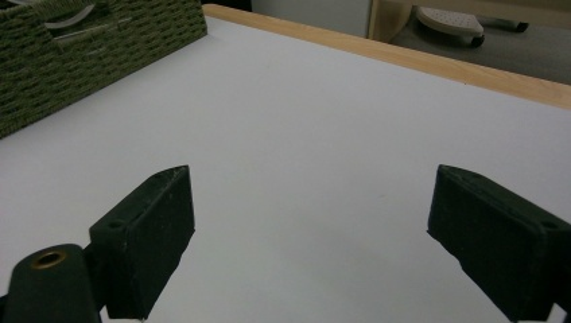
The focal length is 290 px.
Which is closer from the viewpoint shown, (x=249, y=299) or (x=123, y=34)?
(x=249, y=299)

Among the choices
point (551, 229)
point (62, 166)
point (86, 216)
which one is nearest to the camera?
point (551, 229)

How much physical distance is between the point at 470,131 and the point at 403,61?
0.182 meters

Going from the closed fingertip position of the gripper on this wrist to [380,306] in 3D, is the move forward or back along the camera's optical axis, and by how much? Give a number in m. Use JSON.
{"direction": "forward", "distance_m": 0.085}

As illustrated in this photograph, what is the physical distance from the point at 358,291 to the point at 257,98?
0.839 ft

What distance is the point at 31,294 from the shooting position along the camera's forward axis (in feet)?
0.173

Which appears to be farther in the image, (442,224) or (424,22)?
(424,22)

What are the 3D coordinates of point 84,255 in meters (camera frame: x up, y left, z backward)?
(-0.020, 0.044, -0.064)

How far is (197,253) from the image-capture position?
234mm

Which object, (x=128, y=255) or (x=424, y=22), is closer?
(x=128, y=255)

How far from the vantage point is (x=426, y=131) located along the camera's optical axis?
31.2 centimetres

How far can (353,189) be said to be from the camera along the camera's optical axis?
0.267 metres

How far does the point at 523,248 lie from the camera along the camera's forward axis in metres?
0.067

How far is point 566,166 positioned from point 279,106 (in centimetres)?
28.9

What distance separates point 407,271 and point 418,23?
1.970m

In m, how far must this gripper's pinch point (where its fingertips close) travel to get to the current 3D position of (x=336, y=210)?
0.148

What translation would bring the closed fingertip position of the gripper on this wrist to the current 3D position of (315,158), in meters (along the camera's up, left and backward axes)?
(0.012, -0.023, -0.185)

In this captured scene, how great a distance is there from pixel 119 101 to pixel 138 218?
0.388 meters

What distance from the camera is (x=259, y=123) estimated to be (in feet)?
1.120

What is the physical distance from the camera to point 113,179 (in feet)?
0.968

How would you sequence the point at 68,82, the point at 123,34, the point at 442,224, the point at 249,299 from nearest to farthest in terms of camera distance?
the point at 442,224, the point at 249,299, the point at 68,82, the point at 123,34

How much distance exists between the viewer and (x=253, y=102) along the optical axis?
368mm

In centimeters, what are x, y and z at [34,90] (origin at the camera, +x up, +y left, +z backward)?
(8.8, 30.8, -35.8)

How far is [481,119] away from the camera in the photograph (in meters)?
0.319

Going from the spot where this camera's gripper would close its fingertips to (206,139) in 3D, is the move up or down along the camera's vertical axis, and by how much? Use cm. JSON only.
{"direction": "up", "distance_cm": 3.4}

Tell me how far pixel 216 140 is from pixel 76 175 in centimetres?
14.9

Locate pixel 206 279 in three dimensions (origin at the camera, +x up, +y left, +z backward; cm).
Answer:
(-8.8, 5.8, -21.9)
